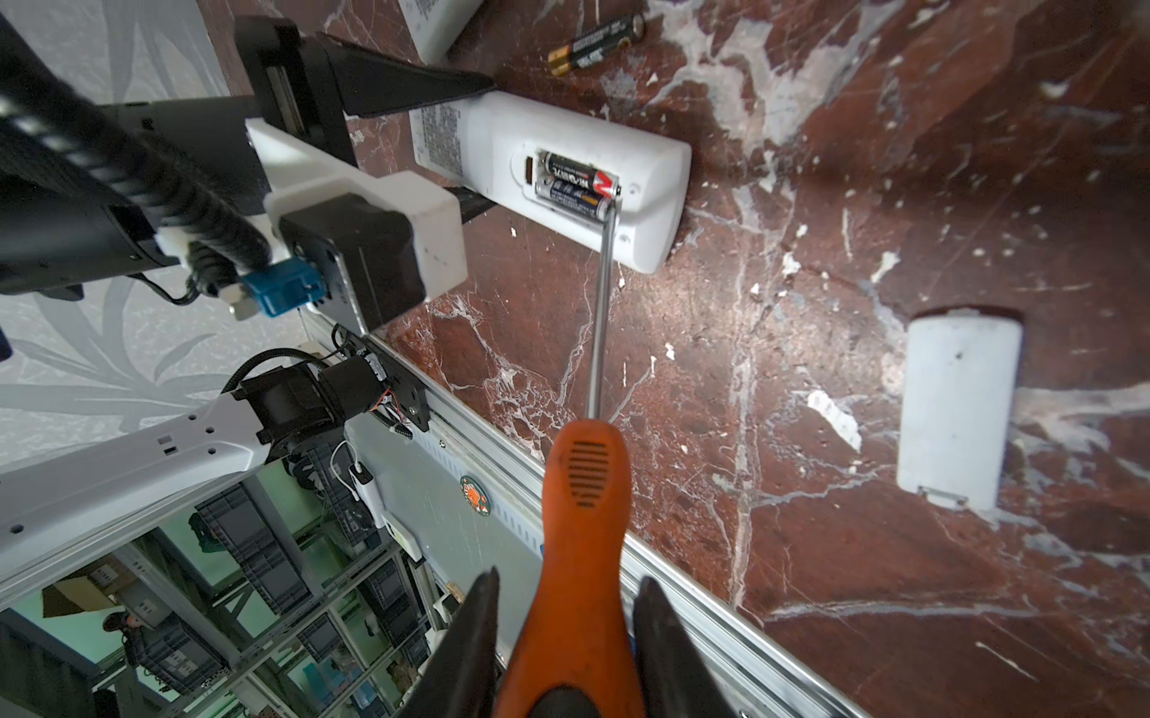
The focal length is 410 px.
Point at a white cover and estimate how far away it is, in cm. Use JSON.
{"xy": [959, 404], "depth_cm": 12.8}
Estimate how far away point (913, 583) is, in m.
0.168
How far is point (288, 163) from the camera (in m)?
0.143
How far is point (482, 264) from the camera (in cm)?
28.6
